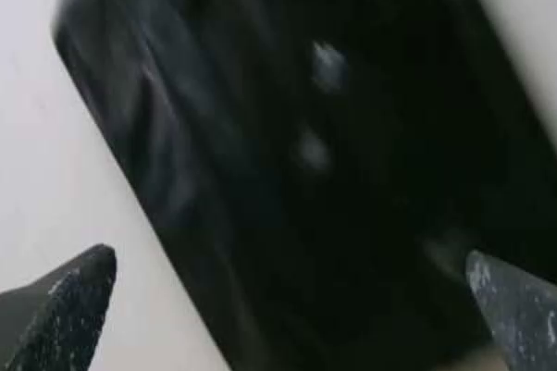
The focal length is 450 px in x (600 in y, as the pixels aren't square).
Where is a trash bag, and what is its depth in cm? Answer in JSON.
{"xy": [294, 76], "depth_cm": 28.5}
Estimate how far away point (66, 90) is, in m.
0.429
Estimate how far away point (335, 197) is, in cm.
30.5
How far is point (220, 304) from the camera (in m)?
0.396
